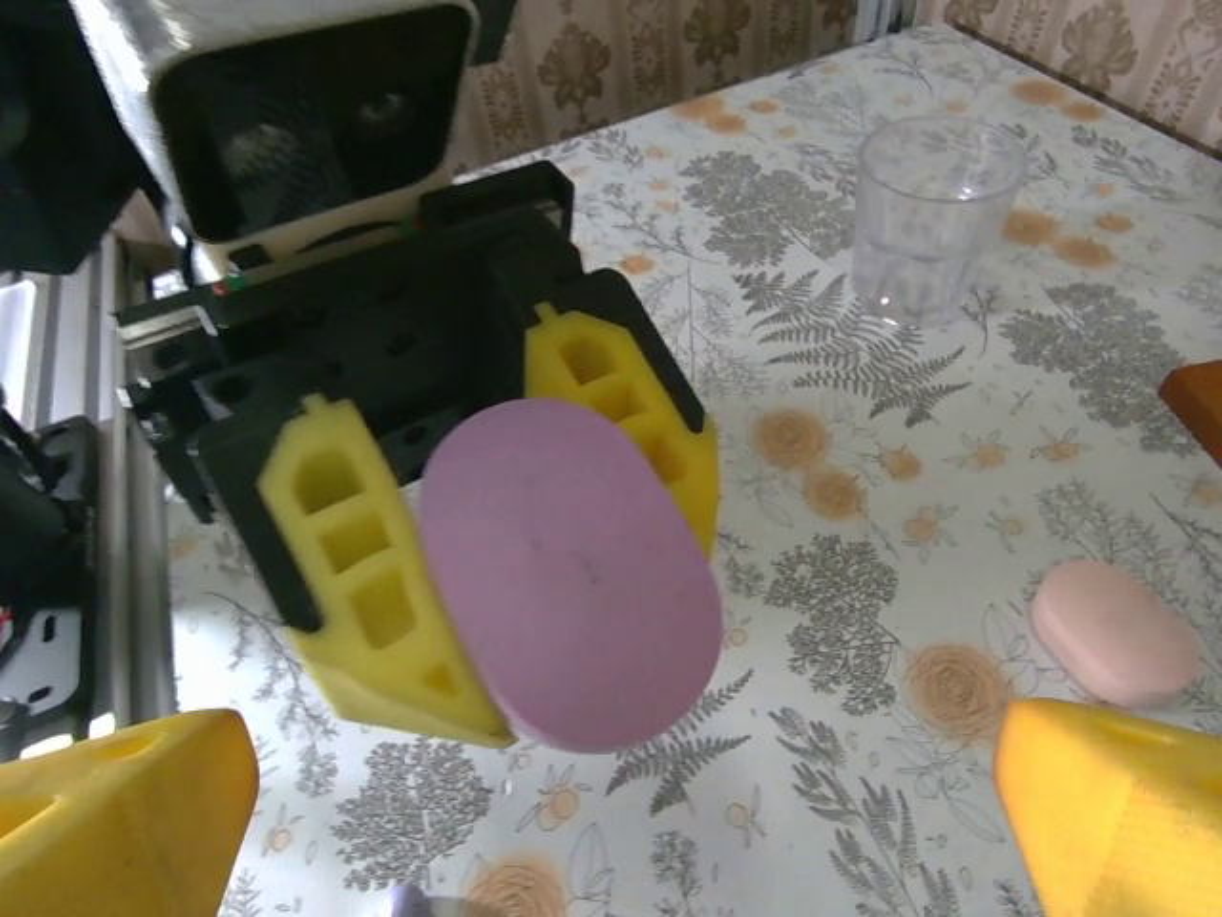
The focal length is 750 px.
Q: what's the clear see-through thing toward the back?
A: a plastic cup
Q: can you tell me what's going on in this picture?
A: a robot gripper with yellow fingers is holding a rounded purple object above a floral-patterned surface, with a clear cup and a small pink rounded object nearby.
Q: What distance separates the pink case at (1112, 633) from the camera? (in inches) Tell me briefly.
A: About 11.2 in from the camera.
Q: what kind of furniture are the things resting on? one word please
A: table
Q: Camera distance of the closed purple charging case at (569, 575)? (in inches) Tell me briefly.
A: About 4.5 in.
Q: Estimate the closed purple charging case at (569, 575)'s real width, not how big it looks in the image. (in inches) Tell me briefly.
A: I'd estimate 1.6 in.
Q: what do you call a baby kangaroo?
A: a joey
